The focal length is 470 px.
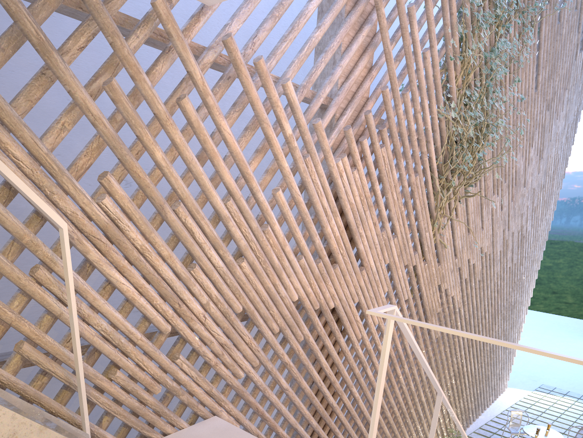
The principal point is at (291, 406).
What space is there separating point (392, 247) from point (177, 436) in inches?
61.3

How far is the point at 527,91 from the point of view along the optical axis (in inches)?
134

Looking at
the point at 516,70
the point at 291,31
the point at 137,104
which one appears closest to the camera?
the point at 137,104

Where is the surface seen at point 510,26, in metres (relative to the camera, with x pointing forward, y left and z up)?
(2.77, -1.30, 2.25)

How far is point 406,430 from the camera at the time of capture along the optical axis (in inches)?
143

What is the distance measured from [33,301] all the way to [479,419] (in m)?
4.60

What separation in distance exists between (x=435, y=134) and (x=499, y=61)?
0.60 metres

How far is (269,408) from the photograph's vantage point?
2053 mm

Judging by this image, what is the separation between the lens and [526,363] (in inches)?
302

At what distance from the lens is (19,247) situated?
1.05 metres

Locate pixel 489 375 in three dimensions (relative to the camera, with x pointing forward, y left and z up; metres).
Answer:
(5.24, -2.22, 0.36)

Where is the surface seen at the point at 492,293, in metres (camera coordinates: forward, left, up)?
(4.29, -1.84, 1.05)

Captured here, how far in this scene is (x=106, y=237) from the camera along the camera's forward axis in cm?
121

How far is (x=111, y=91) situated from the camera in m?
1.06

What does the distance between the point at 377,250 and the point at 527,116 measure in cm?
244

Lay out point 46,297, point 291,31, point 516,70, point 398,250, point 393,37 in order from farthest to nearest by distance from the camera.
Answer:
point 516,70, point 398,250, point 393,37, point 291,31, point 46,297

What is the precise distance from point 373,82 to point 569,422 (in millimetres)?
4151

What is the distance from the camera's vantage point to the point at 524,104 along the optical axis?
11.4ft

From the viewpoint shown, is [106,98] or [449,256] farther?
[449,256]

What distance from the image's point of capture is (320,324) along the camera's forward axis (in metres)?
2.06

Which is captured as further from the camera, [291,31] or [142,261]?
[291,31]

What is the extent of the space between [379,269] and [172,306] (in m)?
1.31

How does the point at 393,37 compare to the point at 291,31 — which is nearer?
the point at 291,31
